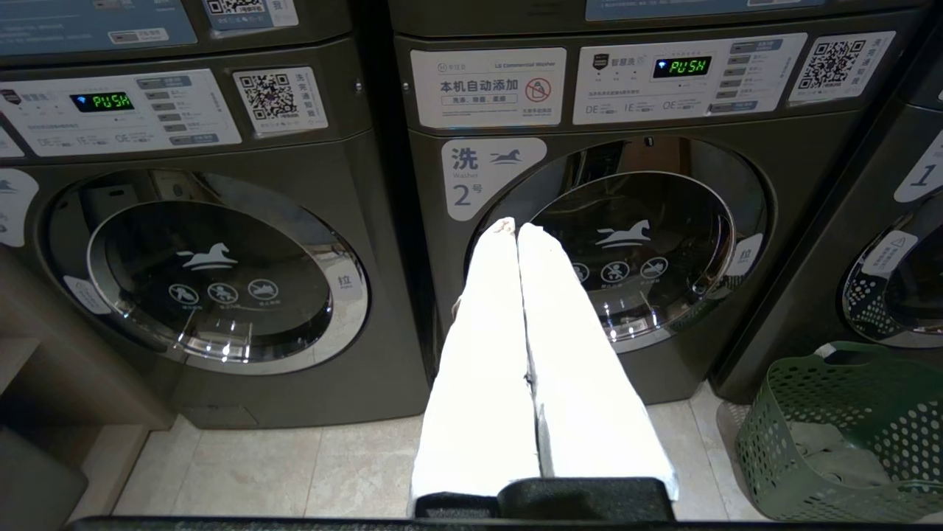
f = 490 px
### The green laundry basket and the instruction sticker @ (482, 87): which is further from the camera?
The green laundry basket lies farther out.

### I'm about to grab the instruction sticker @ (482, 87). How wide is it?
I'd say 100 mm.

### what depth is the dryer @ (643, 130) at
Its depth is about 683 mm.

